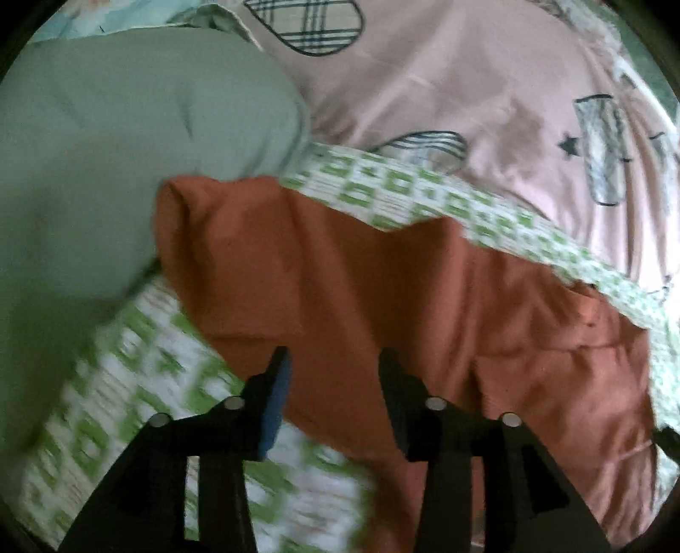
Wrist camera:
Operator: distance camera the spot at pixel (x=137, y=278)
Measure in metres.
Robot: It's 0.185 metres away.
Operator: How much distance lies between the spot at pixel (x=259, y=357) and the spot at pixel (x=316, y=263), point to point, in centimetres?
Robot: It's about 8.9 centimetres.
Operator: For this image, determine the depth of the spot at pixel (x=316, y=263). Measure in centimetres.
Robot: Roughly 21.5 centimetres.
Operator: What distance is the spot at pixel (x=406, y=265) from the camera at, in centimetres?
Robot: That's 20.1 centimetres.
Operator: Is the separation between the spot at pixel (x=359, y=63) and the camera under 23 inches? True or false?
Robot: true
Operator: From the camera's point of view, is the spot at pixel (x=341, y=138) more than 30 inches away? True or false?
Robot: false
